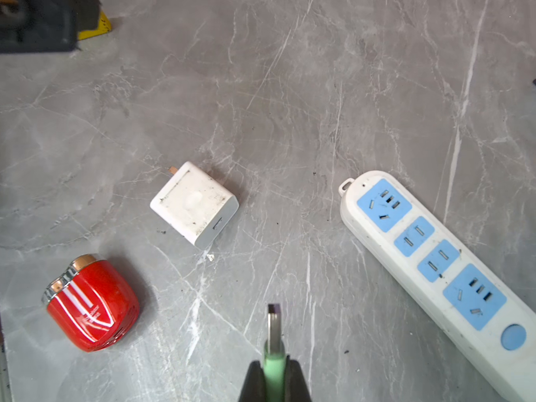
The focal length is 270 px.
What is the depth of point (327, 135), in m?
0.277
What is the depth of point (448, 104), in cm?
27.8
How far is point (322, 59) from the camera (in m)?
0.307
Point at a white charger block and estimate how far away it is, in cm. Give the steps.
Location: (195, 204)
Edges: (167, 183), (223, 227)
Apparent size = sqrt((223 - 167)^2 + (227 - 183)^2) = 71 px
Actual size: about 6.1 cm
Depth = focal length * actual size / apparent size = 270 * 6.1 / 71 = 23.2 cm
